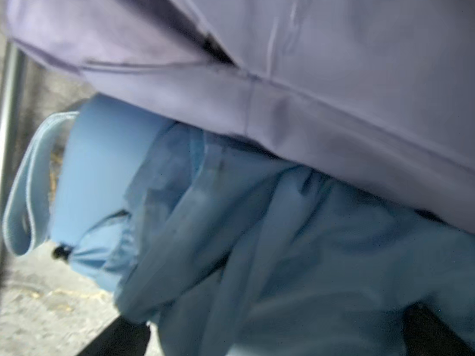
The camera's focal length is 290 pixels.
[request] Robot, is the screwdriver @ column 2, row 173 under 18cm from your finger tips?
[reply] yes
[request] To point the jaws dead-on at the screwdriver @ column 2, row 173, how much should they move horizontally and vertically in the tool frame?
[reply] left 10.3cm and up 3.5cm
